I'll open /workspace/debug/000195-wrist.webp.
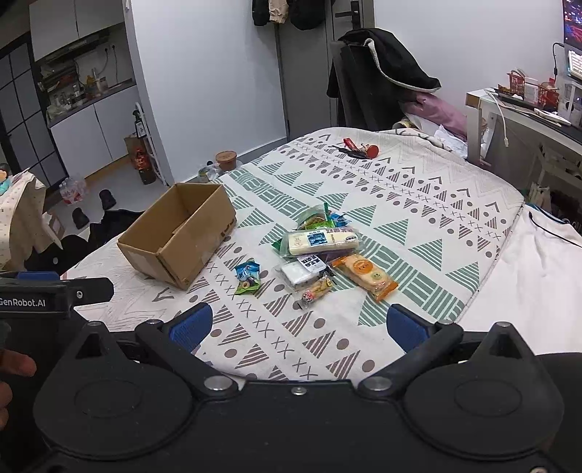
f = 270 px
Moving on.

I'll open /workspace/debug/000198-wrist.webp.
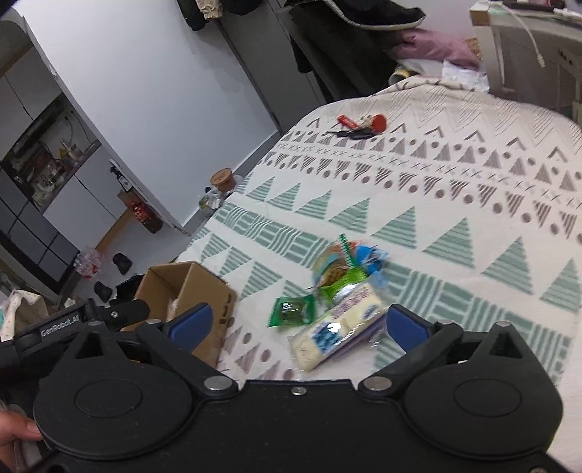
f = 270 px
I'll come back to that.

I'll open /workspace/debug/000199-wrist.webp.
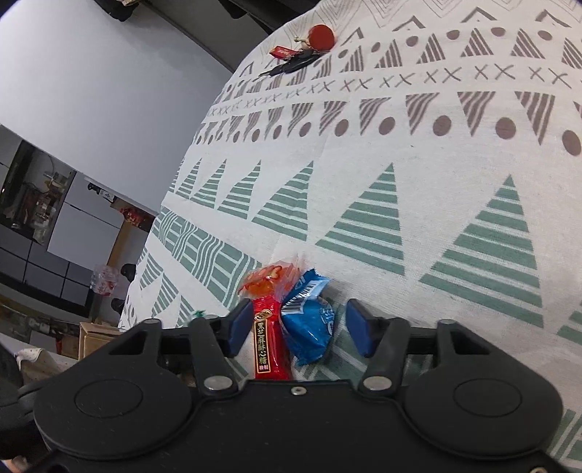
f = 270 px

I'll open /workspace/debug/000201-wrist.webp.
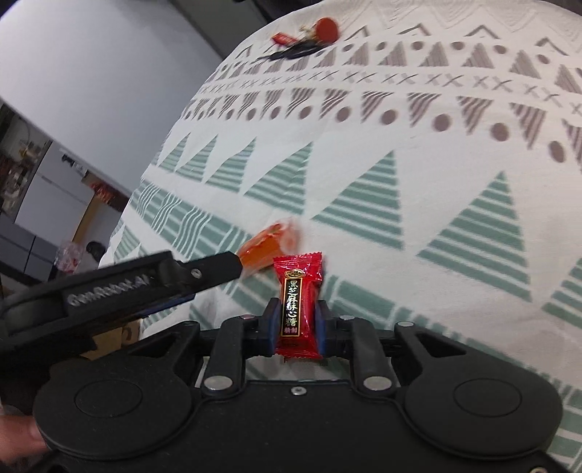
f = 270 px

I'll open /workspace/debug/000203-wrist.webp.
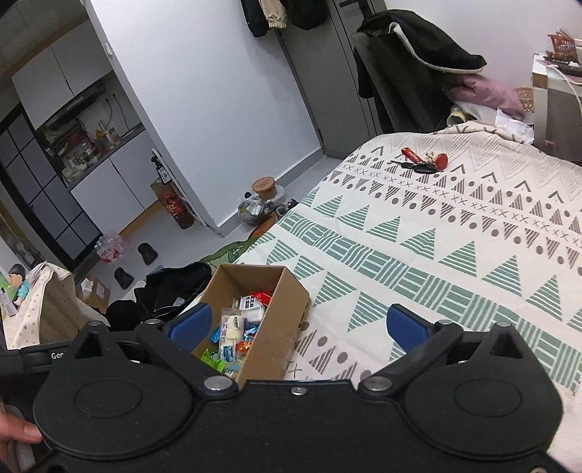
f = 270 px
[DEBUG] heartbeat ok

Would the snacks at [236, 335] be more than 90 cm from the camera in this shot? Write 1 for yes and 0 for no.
0
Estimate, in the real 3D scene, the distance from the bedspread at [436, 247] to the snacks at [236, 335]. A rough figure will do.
Around 36 cm
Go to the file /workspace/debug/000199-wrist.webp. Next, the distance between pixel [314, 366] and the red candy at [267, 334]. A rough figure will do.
Around 4 cm
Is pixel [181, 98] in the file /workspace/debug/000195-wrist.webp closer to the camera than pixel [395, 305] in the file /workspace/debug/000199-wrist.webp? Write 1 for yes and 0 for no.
0
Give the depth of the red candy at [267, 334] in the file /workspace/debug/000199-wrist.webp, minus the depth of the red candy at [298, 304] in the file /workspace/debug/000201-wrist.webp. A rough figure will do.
3 cm
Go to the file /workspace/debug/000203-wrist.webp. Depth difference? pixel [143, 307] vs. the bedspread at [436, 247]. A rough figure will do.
Around 66 cm
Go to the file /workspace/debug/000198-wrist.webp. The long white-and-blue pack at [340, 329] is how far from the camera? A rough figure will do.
Around 26 cm
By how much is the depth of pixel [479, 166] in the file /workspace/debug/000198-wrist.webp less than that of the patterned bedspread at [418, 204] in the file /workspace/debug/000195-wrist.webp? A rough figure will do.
20 cm
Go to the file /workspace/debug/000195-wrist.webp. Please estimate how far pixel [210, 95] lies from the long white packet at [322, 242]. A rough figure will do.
Around 144 cm
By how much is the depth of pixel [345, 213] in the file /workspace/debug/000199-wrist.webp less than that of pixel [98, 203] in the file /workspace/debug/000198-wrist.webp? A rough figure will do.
181 cm
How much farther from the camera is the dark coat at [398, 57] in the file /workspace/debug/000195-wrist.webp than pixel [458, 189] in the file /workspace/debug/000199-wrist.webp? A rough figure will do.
64 cm
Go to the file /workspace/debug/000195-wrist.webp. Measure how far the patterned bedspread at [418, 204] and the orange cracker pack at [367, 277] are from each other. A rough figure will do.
Around 26 cm
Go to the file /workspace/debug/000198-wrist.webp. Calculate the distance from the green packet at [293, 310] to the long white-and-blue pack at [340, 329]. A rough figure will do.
Around 8 cm
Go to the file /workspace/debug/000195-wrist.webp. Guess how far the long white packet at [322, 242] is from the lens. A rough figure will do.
Around 43 cm
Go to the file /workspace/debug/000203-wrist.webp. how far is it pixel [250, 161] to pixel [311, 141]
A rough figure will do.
Around 48 cm
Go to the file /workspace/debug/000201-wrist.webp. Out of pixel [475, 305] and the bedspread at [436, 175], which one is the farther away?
The bedspread at [436, 175]
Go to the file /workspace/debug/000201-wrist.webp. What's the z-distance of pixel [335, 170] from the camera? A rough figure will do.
Around 20 cm
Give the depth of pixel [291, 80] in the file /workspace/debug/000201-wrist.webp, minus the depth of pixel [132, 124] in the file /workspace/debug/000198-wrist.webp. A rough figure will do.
-81 cm
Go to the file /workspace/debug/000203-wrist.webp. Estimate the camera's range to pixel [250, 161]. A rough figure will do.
Around 155 cm
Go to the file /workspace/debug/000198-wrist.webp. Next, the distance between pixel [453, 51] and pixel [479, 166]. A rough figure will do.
Around 52 cm
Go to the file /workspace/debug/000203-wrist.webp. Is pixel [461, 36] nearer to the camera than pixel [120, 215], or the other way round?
Pixel [461, 36]
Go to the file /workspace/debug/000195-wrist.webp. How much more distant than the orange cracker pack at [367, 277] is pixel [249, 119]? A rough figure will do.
Around 129 cm
